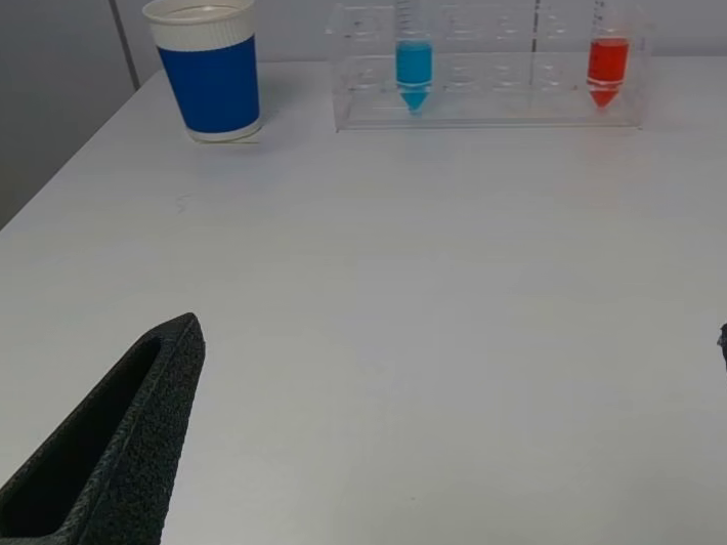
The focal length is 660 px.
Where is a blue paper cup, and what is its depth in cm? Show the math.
Position in the image: (201, 21)
Endpoints: (165, 69), (256, 63)
Apparent size = √((256 − 165)² + (69 − 63)²) = 91 px
Actual size ≈ 6.5 cm
Depth = focal length × actual size ÷ apparent size = 660 × 6.5 ÷ 91 = 47.1 cm
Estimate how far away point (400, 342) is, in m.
0.327
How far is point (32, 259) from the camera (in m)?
0.395
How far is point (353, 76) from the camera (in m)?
0.526
